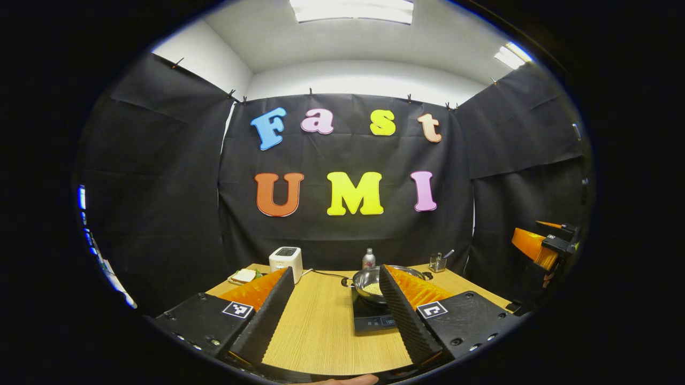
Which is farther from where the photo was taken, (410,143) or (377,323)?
(410,143)

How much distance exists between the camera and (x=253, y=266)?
81.3cm

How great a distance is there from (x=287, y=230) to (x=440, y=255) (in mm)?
919

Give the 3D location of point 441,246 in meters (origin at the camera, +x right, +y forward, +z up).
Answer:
(0.705, 1.011, -0.410)

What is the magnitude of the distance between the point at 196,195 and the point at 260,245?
54.9 cm

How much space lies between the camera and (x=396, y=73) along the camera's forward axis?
1353mm

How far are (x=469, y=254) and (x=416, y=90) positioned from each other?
1714 millimetres

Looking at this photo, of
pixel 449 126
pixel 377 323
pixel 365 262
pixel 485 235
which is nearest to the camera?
pixel 377 323

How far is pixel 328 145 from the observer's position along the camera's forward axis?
1086 mm

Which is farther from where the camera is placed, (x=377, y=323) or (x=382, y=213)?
(x=382, y=213)

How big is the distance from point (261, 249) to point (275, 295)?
104.7cm

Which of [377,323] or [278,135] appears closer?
[377,323]

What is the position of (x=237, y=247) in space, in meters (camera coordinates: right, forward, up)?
(-0.696, 0.936, -0.390)

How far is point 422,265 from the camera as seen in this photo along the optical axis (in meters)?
0.86

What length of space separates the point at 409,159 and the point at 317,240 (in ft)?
2.86

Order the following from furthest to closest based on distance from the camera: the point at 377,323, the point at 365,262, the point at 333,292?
the point at 365,262
the point at 333,292
the point at 377,323

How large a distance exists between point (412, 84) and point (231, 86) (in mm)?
1978

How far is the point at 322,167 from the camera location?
1.07 metres

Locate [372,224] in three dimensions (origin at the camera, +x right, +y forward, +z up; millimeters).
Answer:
(192, 1041, -207)

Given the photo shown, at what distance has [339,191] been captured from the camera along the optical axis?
1.07m

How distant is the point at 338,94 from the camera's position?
1116 mm

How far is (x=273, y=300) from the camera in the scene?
84mm

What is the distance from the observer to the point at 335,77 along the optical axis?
141.4cm
